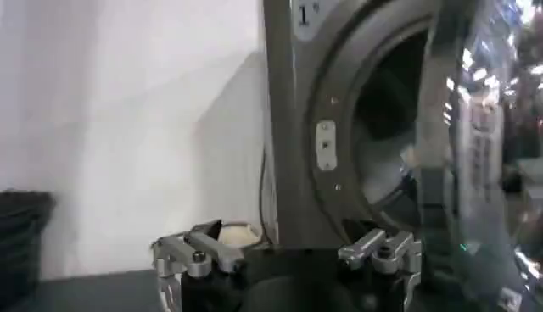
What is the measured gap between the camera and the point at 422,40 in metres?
0.48

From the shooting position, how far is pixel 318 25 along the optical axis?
46.1 centimetres

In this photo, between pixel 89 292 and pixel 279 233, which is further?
pixel 89 292

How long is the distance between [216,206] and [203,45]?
697 mm

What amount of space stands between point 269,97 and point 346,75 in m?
0.14

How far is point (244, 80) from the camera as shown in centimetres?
122.3

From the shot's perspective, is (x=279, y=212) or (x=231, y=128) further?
(x=231, y=128)

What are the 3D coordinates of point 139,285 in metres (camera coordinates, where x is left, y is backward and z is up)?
(0.528, -1.106, -0.500)

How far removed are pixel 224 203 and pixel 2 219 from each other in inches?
31.72

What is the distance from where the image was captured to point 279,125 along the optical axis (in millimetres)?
490

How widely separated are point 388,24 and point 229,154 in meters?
0.87

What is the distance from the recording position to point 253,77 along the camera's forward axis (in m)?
1.23

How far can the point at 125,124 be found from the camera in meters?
1.18

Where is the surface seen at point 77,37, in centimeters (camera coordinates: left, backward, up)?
(80.3, -114.5, 50.3)

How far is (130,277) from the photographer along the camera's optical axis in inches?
45.18

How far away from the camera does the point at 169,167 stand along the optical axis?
3.934 feet

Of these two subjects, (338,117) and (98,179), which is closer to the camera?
(338,117)

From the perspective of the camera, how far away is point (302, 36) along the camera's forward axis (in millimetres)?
462

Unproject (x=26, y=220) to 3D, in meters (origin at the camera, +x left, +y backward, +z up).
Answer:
(0.962, -1.090, -0.237)

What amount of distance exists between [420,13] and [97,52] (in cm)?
121.1

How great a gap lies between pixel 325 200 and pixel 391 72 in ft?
0.86
